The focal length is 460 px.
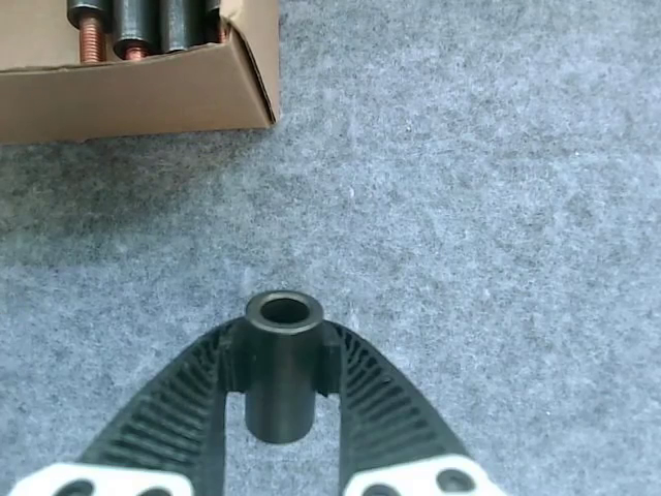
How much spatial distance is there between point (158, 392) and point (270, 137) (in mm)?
124

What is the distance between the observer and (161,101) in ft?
0.537

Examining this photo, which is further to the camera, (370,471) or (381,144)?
(381,144)

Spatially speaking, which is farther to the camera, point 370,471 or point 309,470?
point 309,470

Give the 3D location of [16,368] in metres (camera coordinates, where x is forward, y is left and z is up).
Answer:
(0.183, 0.127, -0.047)

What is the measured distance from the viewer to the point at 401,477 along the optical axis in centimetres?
7.4

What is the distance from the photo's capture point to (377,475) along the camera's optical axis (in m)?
0.075

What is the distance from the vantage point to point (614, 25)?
0.190 meters

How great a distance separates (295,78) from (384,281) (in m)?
0.094

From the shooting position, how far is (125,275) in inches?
7.35

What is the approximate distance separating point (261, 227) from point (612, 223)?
13.3cm

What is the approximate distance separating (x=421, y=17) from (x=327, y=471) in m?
0.184

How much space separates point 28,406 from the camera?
0.180 metres

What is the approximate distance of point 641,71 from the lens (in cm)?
18.5

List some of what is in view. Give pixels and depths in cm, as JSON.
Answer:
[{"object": "black sleeve", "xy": [281, 363], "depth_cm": 10.9}]

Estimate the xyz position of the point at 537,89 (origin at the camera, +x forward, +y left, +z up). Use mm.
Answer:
(187, -80, 63)

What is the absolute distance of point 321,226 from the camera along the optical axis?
0.602 feet

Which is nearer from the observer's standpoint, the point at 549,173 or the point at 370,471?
the point at 370,471
